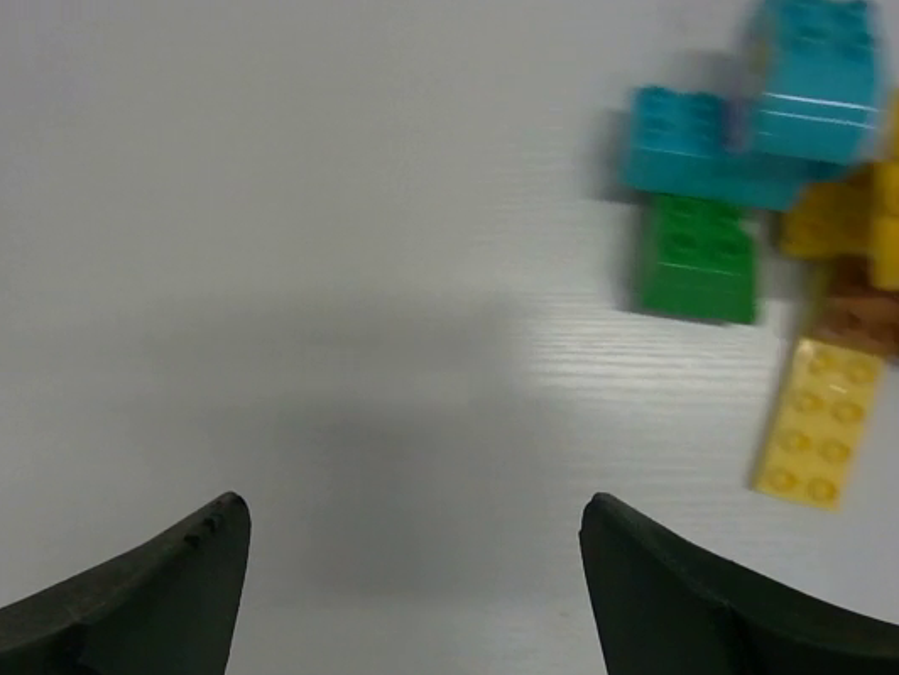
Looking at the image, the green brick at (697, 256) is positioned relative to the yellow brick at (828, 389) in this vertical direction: up.
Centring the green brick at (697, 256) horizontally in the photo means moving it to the left.
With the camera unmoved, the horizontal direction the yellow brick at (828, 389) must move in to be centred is left.
